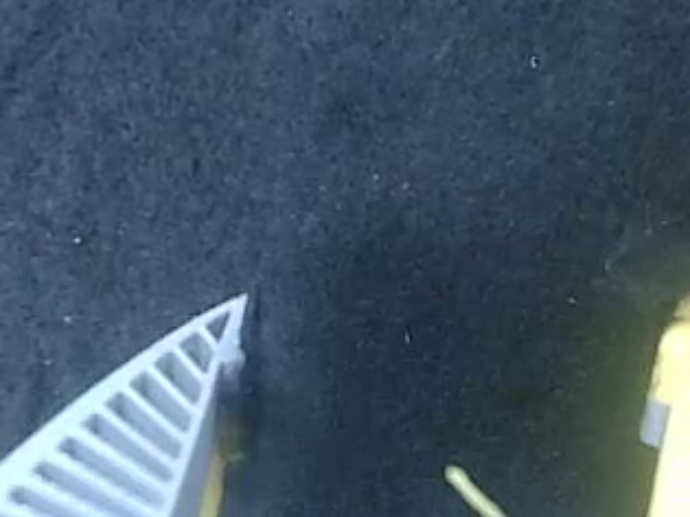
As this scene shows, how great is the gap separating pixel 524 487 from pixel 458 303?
0.096 ft

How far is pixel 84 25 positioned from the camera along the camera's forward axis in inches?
5.78

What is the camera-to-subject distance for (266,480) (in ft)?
0.495

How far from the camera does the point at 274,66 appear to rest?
149 millimetres

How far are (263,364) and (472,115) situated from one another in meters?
0.049

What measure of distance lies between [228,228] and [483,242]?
0.126 feet

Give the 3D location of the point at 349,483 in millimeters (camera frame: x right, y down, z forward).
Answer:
(1, 33, 151)

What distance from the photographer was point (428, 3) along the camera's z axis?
149mm

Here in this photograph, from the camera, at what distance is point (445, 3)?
149 millimetres

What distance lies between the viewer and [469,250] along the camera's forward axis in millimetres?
151

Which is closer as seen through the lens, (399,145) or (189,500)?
(189,500)

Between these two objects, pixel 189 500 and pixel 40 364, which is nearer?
pixel 189 500

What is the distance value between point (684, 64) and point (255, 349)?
79 millimetres

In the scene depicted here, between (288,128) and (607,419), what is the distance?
0.066 metres

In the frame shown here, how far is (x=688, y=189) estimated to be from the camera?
15.2cm

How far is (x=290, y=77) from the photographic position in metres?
0.149

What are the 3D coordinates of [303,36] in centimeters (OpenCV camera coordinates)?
(-0.6, -3.4, 14.9)

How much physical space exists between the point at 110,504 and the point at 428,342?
6.8 cm

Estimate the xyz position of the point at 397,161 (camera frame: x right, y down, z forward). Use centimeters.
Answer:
(0.8, -1.5, 15.0)

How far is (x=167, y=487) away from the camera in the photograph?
9.6 cm

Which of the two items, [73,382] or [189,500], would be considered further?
[73,382]
